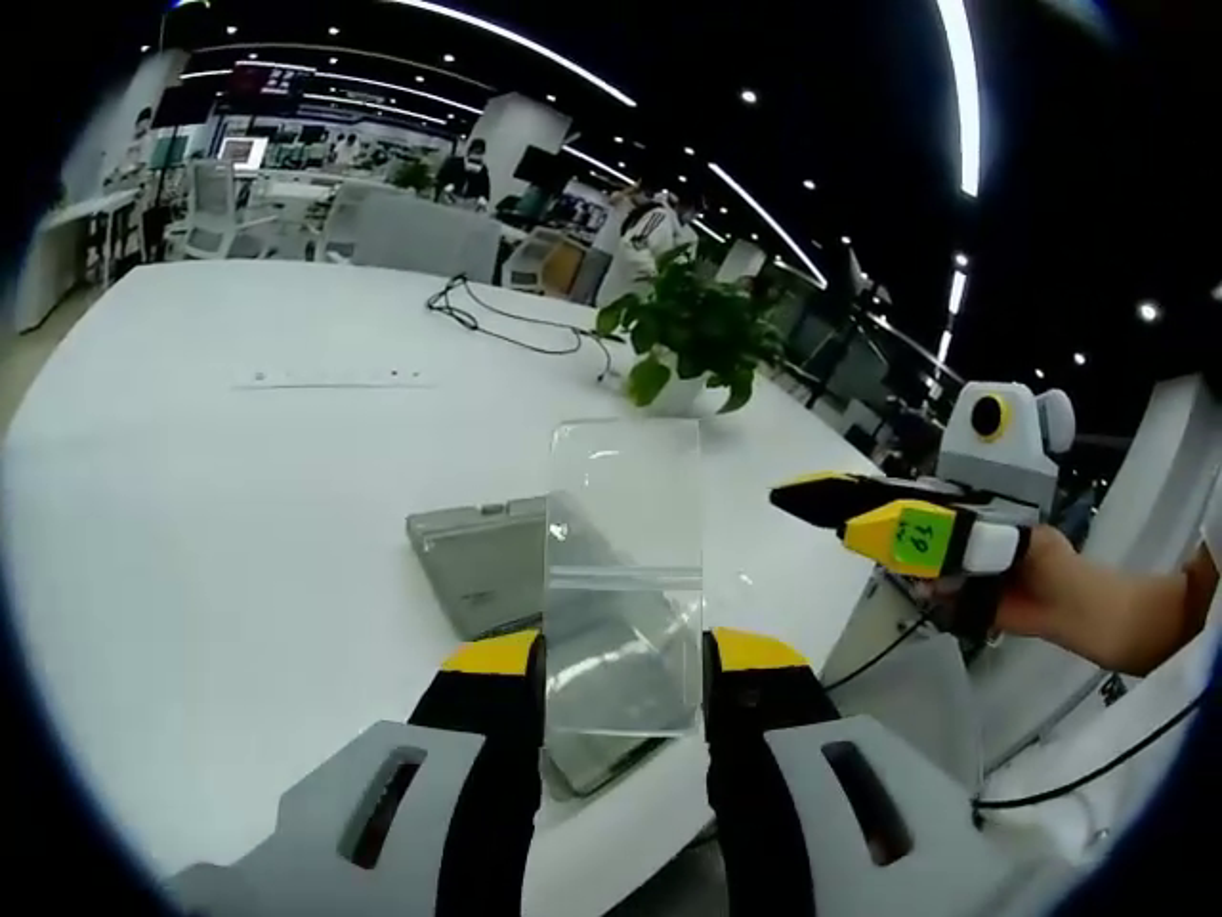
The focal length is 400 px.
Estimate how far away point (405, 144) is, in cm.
383.3
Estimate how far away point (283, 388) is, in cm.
34.4
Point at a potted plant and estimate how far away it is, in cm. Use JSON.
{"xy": [697, 333], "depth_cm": 64.8}
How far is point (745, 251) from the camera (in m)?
4.715
